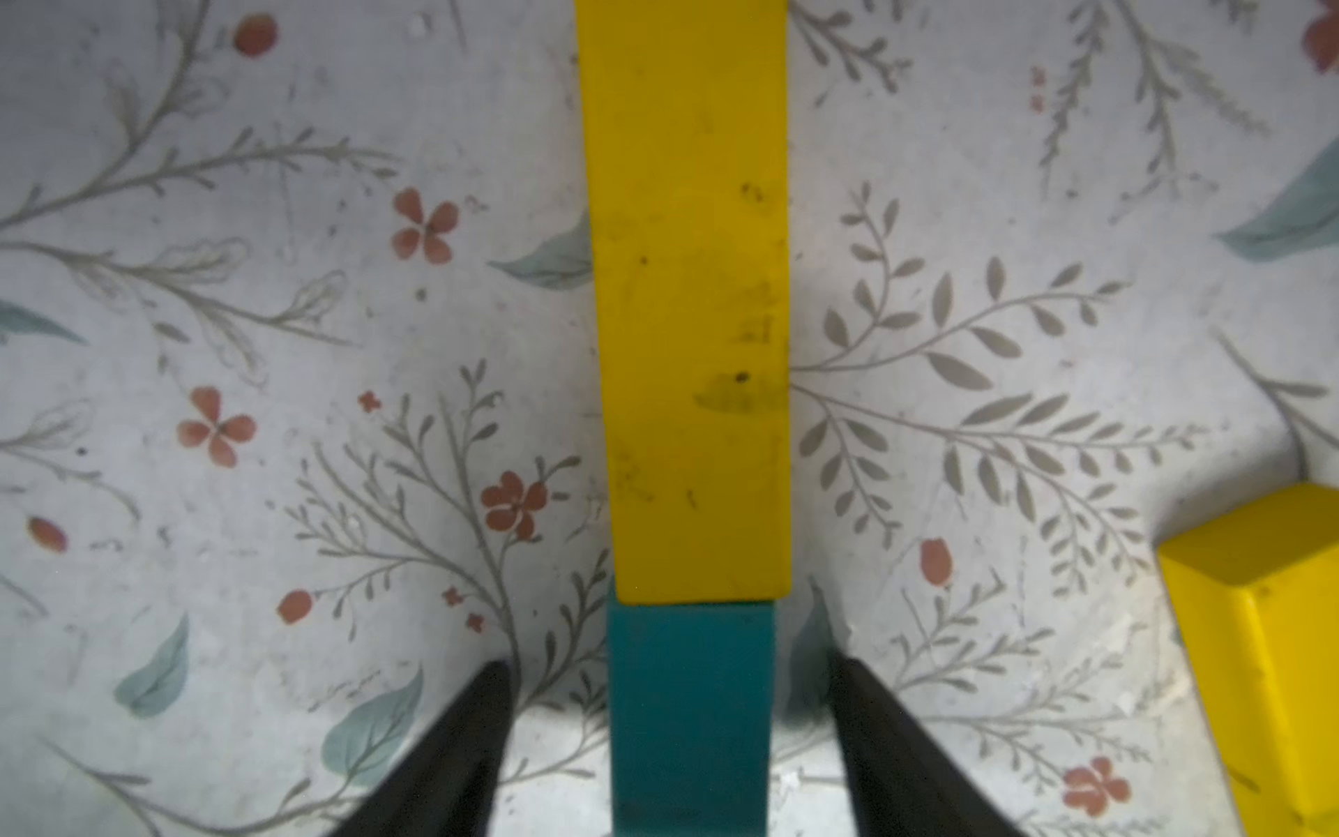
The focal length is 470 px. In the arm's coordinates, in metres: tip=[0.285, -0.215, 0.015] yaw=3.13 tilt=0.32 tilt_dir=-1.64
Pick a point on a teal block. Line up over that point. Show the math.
Teal block: at (689, 718)
Where the gripper would land: (669, 684)
Error right in the picture: about 0.003 m
Error up in the picture: about 0.004 m
Picture right, in the arm's axes = (cos(yaw), sin(yaw)) = (cos(3.13), sin(3.13)) = (-1.000, 0.012)
Picture up, in the arm's axes = (-sin(yaw), cos(yaw)) = (-0.012, -1.000)
Move = error right * picture right + error up * picture up = 0.003 * (-1.000, 0.012) + 0.004 * (-0.012, -1.000) = (-0.003, -0.004) m
Target = tip + move = (0.285, -0.215) + (-0.003, -0.004) = (0.282, -0.219) m
Length of the move = sqrt((-0.003)^2 + (-0.004)^2) = 0.005 m
Lined up before moving (within 0.02 m)? 0.005 < 0.02, so yes
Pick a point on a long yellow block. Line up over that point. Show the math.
Long yellow block: at (689, 289)
Where the gripper would land: (669, 684)
Error right in the picture: about 0.003 m
Error up in the picture: about 0.072 m
Picture right, in the arm's axes = (cos(yaw), sin(yaw)) = (cos(3.13), sin(3.13)) = (-1.000, 0.012)
Picture up, in the arm's axes = (-sin(yaw), cos(yaw)) = (-0.012, -1.000)
Move = error right * picture right + error up * picture up = 0.003 * (-1.000, 0.012) + 0.072 * (-0.012, -1.000) = (-0.004, -0.072) m
Target = tip + move = (0.285, -0.215) + (-0.004, -0.072) = (0.281, -0.287) m
Length of the move = sqrt((-0.004)^2 + (-0.072)^2) = 0.072 m
Lined up before moving (within 0.02 m)? 0.072 >= 0.02, so no
